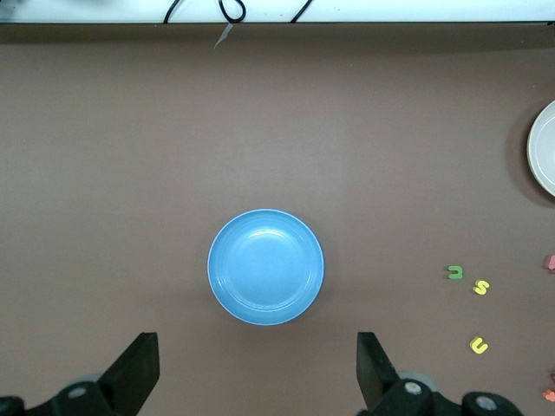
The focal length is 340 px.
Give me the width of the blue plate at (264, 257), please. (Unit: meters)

0.198m.

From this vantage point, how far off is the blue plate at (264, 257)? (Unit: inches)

23.1in.

